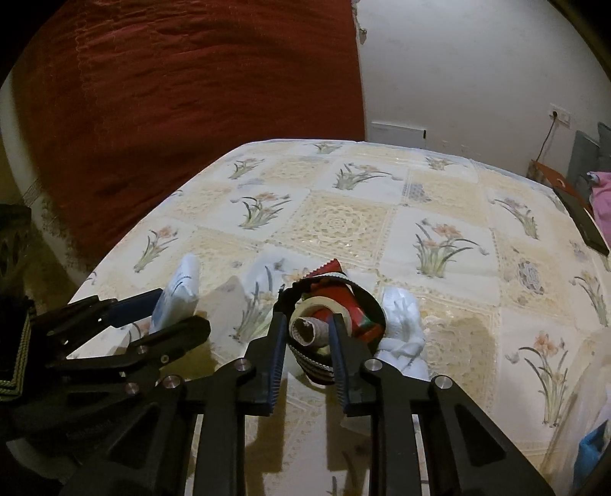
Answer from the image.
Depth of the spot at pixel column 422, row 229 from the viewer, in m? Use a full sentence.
In this image, the depth of the spot at pixel column 422, row 229 is roughly 0.206 m.
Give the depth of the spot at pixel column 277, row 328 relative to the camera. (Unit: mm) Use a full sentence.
The depth of the spot at pixel column 277, row 328 is 107 mm.
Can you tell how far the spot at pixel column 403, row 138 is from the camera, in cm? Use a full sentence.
Relative to the camera, the spot at pixel column 403, row 138 sits at a depth of 140.2 cm.
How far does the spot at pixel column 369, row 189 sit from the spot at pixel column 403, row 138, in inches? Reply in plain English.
Straight-line distance, the spot at pixel column 403, row 138 to the spot at pixel column 369, row 189: 59.3 in.
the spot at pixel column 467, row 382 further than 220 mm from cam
No.
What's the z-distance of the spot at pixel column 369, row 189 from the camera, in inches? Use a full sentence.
Seen from the camera, the spot at pixel column 369, row 189 lies at a depth of 10.4 in.
